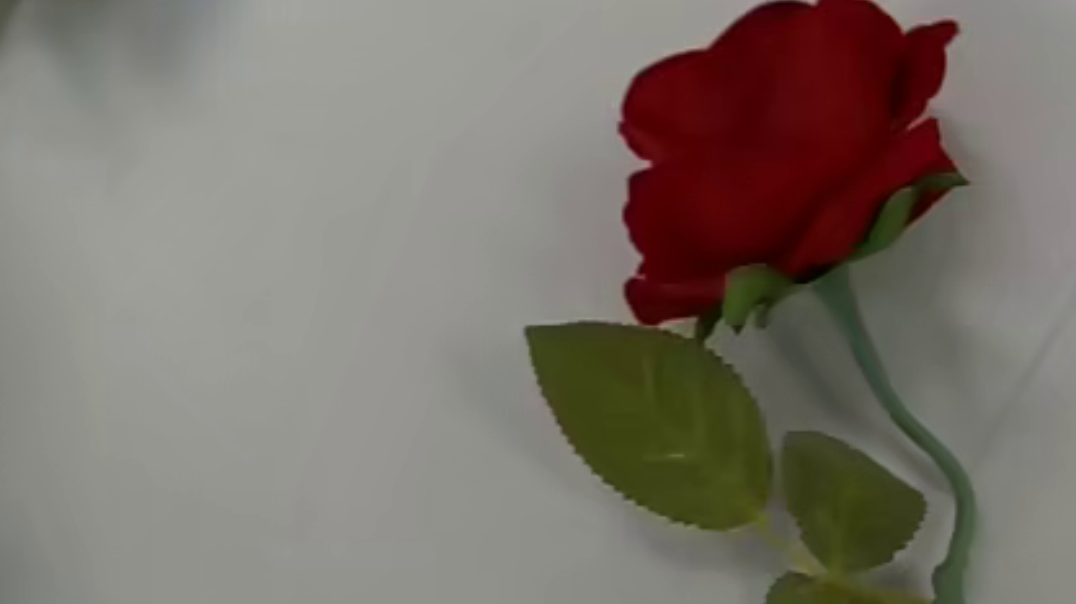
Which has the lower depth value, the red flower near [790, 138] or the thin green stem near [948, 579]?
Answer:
The red flower
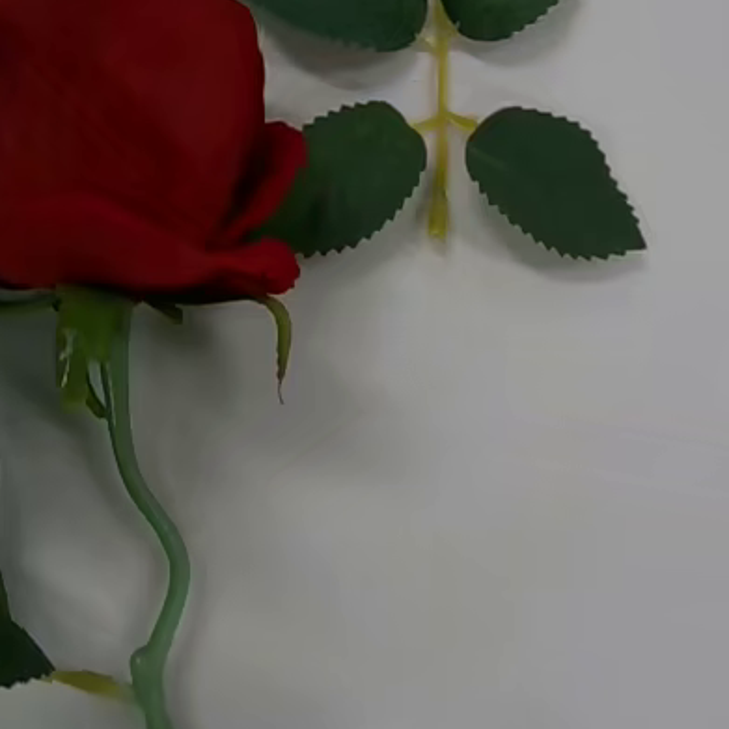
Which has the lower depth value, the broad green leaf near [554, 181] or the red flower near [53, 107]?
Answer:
The red flower
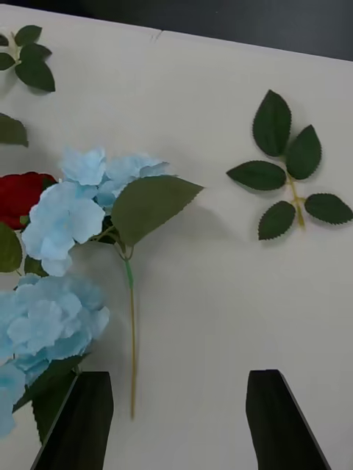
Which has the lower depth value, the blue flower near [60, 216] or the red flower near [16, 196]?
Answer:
The blue flower
